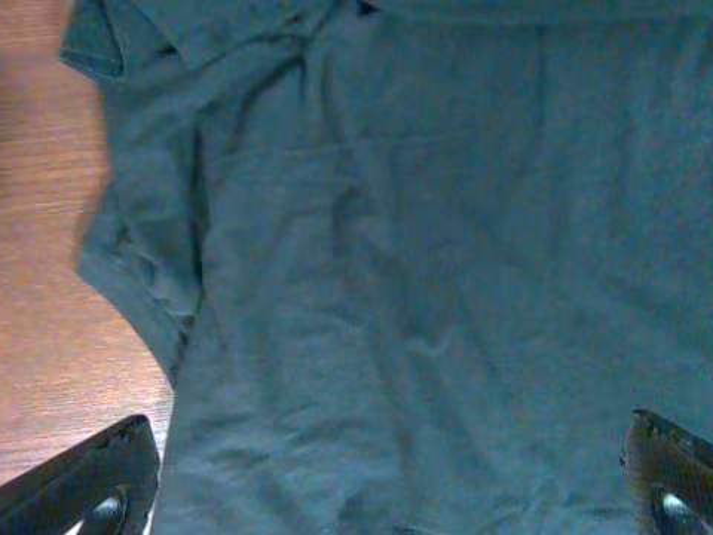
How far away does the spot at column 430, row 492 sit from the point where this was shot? Looks like 31.6 cm.
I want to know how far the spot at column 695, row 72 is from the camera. Depth: 28.1 cm.
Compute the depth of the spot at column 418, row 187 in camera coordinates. 30.3 cm, roughly.
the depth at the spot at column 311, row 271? Estimated at 31.3 cm.
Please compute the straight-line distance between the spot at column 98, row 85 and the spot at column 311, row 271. 16.8 cm
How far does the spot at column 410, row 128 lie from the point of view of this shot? Depth: 30.0 cm.
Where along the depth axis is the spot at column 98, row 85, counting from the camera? It's 29.9 cm away.
